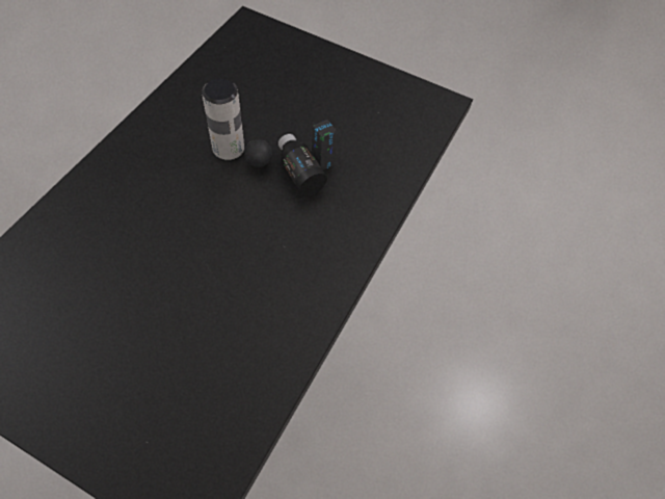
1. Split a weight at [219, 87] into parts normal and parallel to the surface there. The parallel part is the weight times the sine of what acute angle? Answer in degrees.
0
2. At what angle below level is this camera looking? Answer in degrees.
59
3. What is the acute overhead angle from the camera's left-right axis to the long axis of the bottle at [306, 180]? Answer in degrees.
62
